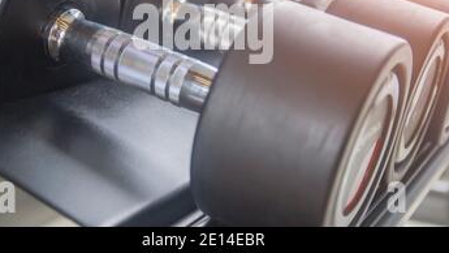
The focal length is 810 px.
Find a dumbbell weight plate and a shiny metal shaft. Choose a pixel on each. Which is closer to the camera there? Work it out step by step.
Dumbbell weight plate: at (301, 125), depth ≈ 46.7 cm
Shiny metal shaft: at (130, 60), depth ≈ 57.8 cm
Depths: 46.7 < 57.8
Closer to the camera: dumbbell weight plate
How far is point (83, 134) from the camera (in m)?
0.566
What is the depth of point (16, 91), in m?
0.602
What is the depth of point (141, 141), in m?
0.569
